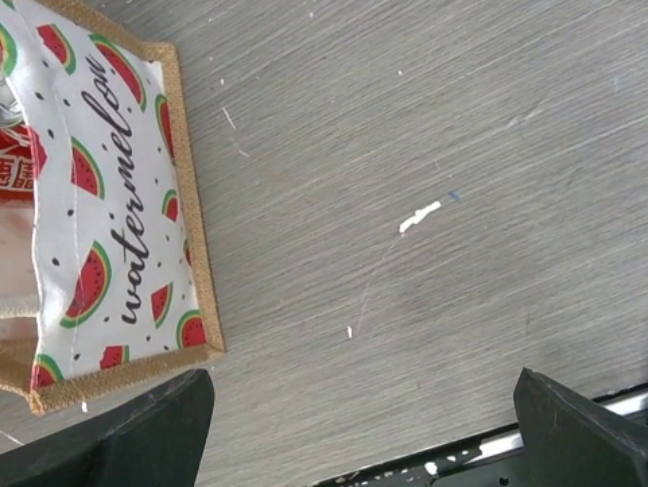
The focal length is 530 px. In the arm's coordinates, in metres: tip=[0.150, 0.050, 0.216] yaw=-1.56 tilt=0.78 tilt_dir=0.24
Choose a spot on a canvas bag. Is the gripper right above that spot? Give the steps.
Canvas bag: at (124, 301)
Going straight down, the gripper lands at: (437, 309)
Offset right in the picture ≈ -0.170 m
Offset up in the picture ≈ 0.010 m
Picture right, in the arm's axes = (cos(yaw), sin(yaw)) = (cos(-1.56), sin(-1.56)) = (0.011, -1.000)
Picture up, in the arm's axes = (-sin(yaw), cos(yaw)) = (1.000, 0.011)
Move = offset right × picture right + offset up × picture up = -0.170 × (0.011, -1.000) + 0.010 × (1.000, 0.011) = (0.008, 0.170) m
Goal = tip + move = (0.150, 0.050) + (0.008, 0.170) = (0.158, 0.220) m
Length of the move = √(0.008² + 0.170²) = 0.170 m
Lined up (within 0.02 m)? 0.170 ≥ 0.02, so no
